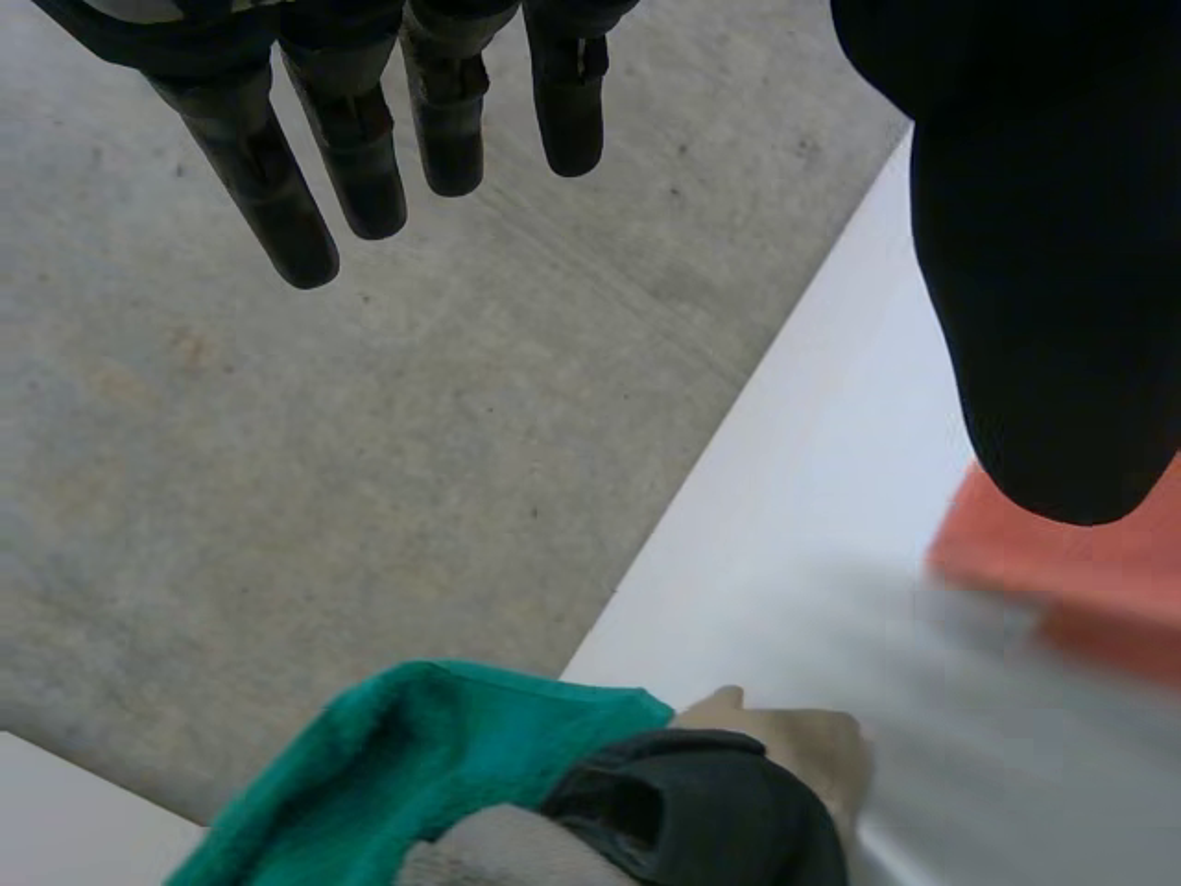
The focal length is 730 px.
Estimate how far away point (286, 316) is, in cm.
59.0
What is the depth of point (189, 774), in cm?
59.0
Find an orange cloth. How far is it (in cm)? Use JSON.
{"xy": [1109, 580], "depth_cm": 23.2}
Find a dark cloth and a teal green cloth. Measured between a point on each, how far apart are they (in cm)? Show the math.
Dark cloth: at (687, 807), depth: about 17.7 cm
Teal green cloth: at (432, 742), depth: about 29.1 cm
Offset across the image: about 9.3 cm
Depth offset = 29.1 - 17.7 = 11.4 cm
Total distance = sqrt(offset across the image^2 + depth offset^2) = sqrt(9.3^2 + 11.4^2) = 14.7 cm
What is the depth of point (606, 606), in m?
0.651
